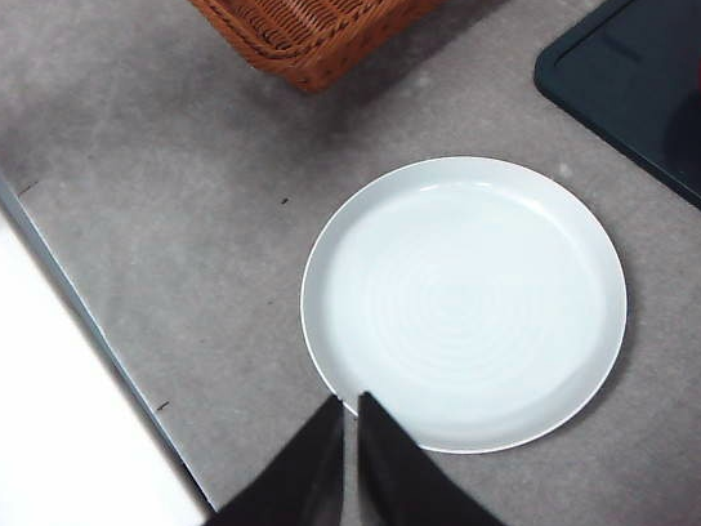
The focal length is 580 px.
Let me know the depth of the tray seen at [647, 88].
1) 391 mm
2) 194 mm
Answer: 1)
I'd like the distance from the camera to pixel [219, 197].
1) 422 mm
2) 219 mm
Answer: 1)
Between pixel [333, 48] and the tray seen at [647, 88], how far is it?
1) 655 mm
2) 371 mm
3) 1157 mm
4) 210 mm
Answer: 4)
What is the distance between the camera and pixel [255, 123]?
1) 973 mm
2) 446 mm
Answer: 2)
